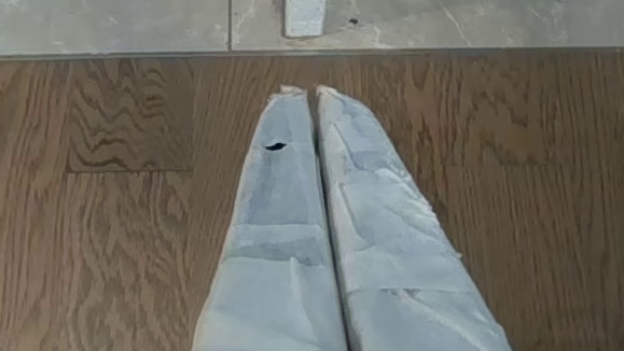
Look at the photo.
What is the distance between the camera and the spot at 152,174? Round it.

Approximately 0.72 m.

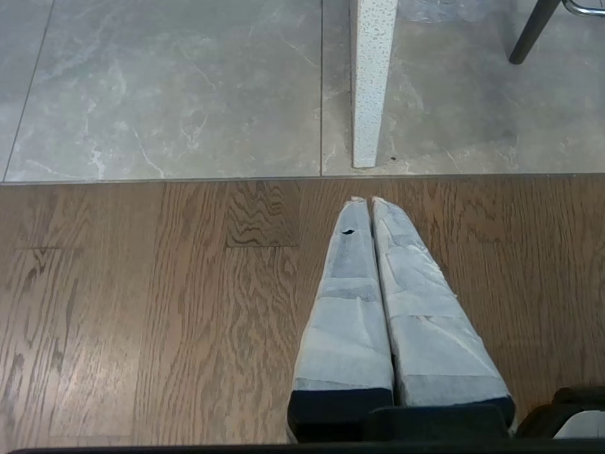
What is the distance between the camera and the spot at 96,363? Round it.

Approximately 0.70 m.

